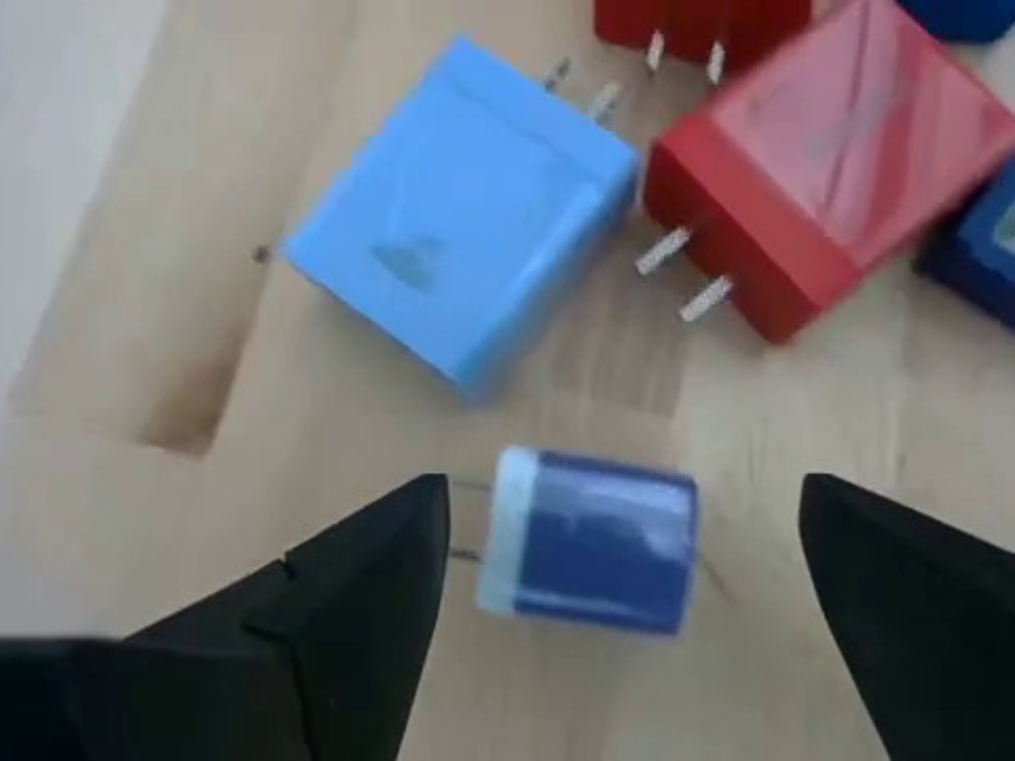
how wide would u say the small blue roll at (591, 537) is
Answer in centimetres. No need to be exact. 3
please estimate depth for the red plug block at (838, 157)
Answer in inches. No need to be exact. 5
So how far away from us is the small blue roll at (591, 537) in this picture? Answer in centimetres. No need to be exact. 11
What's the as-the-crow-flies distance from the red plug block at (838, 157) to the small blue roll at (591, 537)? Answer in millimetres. 80
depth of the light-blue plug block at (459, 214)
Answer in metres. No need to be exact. 0.12
